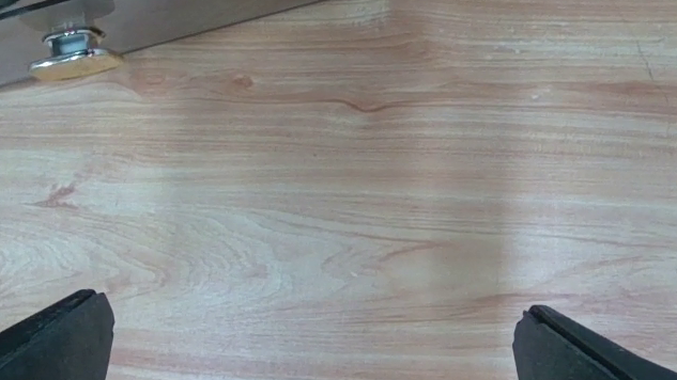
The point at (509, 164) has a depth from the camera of 12.2 inches.
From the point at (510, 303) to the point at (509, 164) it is 2.4 inches.
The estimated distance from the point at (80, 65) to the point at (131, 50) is 1.3 inches.
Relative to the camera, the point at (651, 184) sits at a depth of 11.8 inches.
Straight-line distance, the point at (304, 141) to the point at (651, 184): 6.1 inches.
